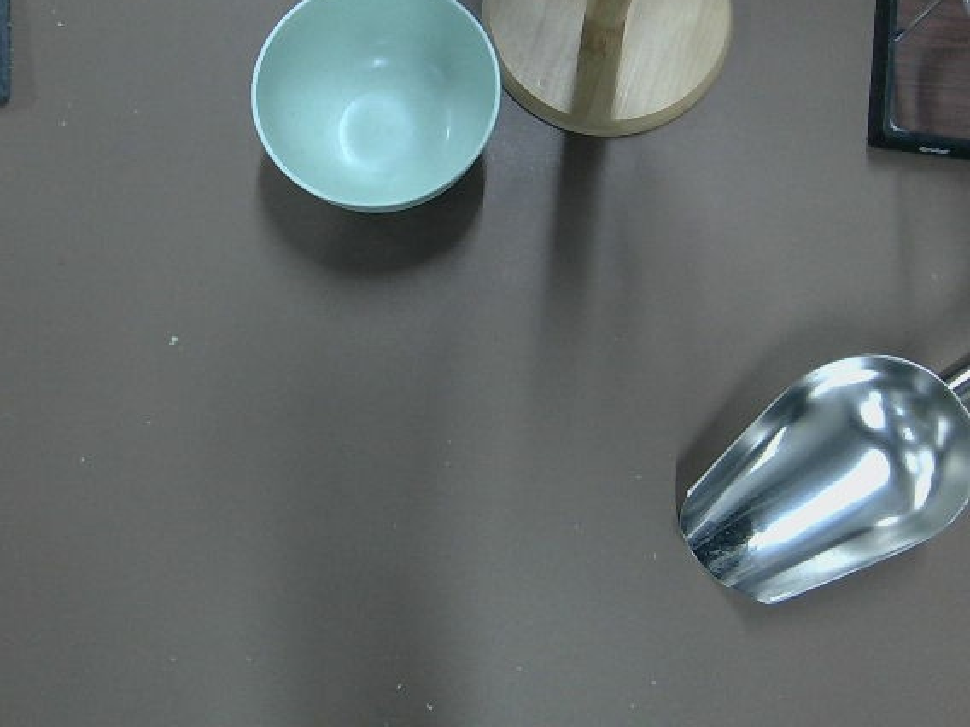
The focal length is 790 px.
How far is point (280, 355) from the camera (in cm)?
45.5
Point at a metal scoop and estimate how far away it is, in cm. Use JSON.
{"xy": [834, 480], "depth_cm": 41.2}
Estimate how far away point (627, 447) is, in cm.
43.6
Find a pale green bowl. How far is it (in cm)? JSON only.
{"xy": [374, 94], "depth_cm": 47.2}
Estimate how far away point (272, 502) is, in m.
0.439
